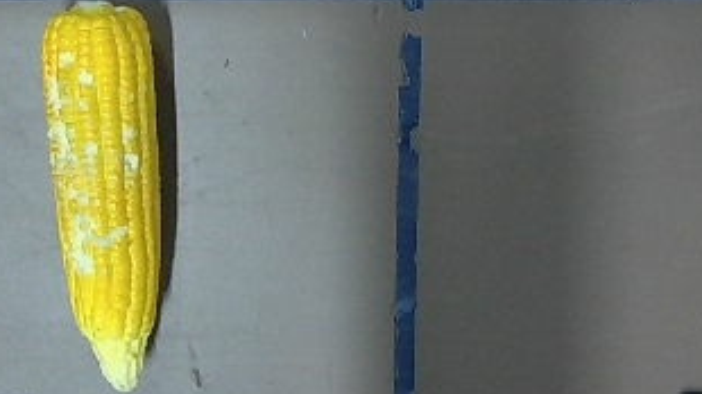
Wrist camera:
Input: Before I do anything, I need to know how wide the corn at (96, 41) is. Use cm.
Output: It measures about 4.5 cm.
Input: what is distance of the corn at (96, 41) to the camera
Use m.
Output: It's about 0.446 m away.
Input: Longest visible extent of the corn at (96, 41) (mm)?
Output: Probably 183 mm.
